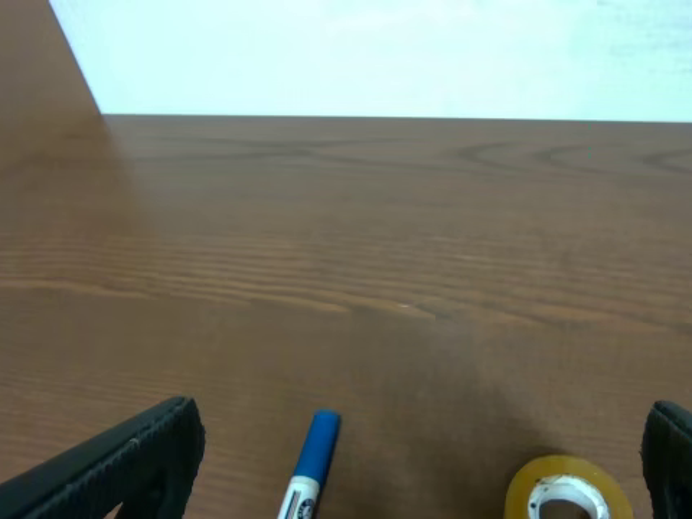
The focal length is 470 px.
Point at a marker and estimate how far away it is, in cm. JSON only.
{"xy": [312, 470], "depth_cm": 23.1}
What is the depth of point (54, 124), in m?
0.592
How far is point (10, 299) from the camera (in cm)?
36.0
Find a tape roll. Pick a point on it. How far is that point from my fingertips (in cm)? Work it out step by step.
Where the fingertips would meet: pixel (411, 426), depth ~ 9.5 cm
Tape roll: pixel (558, 477), depth ~ 21.9 cm
Forward = object depth - fingertip depth = 21.9 - 9.5 = 12.4 cm
Right of the fingertips ~ 6.8 cm
Down from the fingertips ~ 6.9 cm
Straight-line distance = sqrt(forward**2 + right**2 + down**2) = sqrt(12.4**2 + 6.8**2 + 6.9**2) = 15.7 cm
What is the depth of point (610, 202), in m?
0.427
